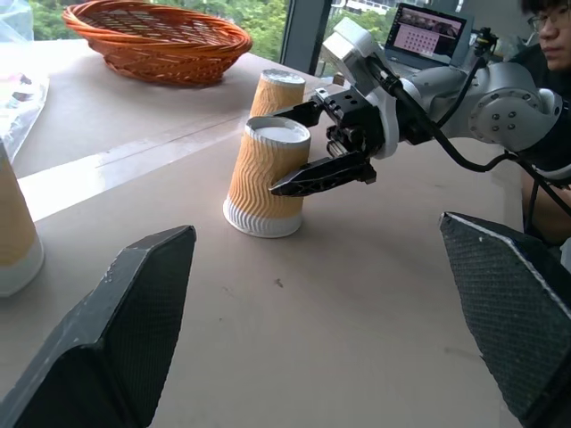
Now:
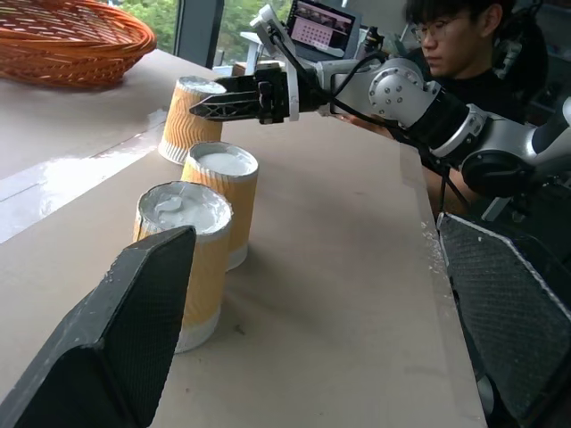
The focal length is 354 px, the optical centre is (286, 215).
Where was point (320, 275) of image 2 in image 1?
[371, 251]
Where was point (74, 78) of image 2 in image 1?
[181, 77]
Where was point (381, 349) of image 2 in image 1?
[421, 324]
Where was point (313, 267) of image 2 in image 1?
[365, 243]
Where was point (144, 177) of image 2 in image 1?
[224, 155]
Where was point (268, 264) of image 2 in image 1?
[320, 234]
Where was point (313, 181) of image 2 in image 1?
[385, 171]
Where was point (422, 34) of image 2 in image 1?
[541, 23]
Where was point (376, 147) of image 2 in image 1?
[468, 147]
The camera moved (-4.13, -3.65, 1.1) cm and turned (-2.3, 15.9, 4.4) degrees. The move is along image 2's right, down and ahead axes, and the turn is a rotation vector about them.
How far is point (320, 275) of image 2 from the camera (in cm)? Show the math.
Match in image 1: (371, 251)
Lens distortion: small
Without the rotation = (371, 251) rotated by (2.3, -15.9, -4.4) degrees = (273, 233)
Parallax in x = 273 - 320 = -47 px
Pixels from centre = 273 - 286 = -13 px
Depth = (focal length × move right - pixels from centre × move ahead) / parallax = (354 × (-4.13) - (-13) × 1.1) / (-47) = (-1462.02 - (-14.3)) / (-47) = -1447.72 / (-47) = 30.8 cm
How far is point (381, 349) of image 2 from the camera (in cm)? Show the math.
Match in image 1: (421, 324)
Lens distortion: small
Without the rotation = (421, 324) rotated by (2.3, -15.9, -4.4) degrees = (323, 296)
Parallax in x = 323 - 381 = -58 px
Pixels from centre = 323 - 286 = 37 px
Depth = (focal length × move right - pixels from centre × move ahead) / parallax = (354 × (-4.13) - 37 × 1.1) / (-58) = (-1462.02 - 40.7) / (-58) = -1502.72 / (-58) = 25.9 cm
